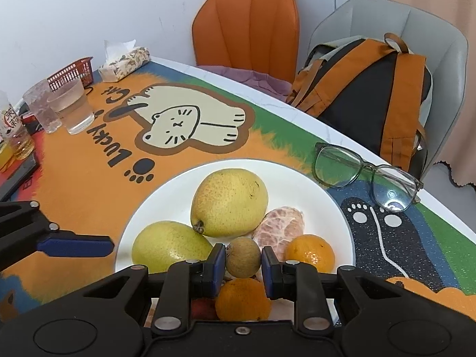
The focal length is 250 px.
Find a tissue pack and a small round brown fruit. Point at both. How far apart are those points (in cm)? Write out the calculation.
Tissue pack: pixel (123, 62), depth ≈ 58.9 cm
Small round brown fruit: pixel (244, 257), depth ≈ 13.9 cm
Offset across the image ≈ 51.4 cm
Depth offset = 58.9 − 13.9 = 45.0 cm
Distance = √(offset across the image² + depth offset²) = √(51.4² + 45.0²) = 68.3 cm
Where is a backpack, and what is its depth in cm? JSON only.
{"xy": [365, 91], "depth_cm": 47.1}
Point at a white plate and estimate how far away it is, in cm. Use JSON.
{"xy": [331, 210], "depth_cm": 21.3}
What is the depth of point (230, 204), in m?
0.196
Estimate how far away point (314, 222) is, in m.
0.222
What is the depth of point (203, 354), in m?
0.047
